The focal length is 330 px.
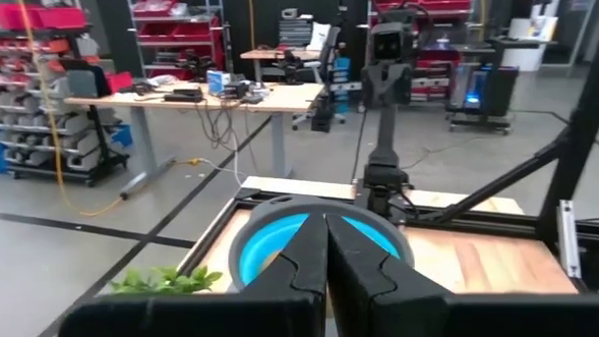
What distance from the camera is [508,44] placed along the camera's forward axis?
3.387 metres

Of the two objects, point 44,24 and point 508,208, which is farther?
point 44,24

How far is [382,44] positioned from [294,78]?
2.375 m

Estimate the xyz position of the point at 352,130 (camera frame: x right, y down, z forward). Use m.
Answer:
(0.633, -0.450, 3.976)

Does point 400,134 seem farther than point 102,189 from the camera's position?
Yes

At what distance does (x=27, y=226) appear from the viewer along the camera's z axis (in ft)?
7.628

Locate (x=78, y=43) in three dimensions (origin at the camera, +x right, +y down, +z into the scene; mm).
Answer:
(-1727, -978, 2546)

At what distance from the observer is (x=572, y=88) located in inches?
201.22

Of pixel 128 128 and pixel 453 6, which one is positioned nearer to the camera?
pixel 128 128

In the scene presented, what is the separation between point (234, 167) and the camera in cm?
313.4

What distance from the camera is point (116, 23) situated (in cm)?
510.2

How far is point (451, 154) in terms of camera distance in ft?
10.731

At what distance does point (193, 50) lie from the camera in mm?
5018

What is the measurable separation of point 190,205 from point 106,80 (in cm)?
112.9

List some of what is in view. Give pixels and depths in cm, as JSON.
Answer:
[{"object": "long wooden workbench", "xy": [291, 98], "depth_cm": 230.9}]

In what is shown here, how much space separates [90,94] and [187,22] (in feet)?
9.796

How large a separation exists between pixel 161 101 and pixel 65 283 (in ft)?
4.141

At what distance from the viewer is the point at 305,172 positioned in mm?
3006
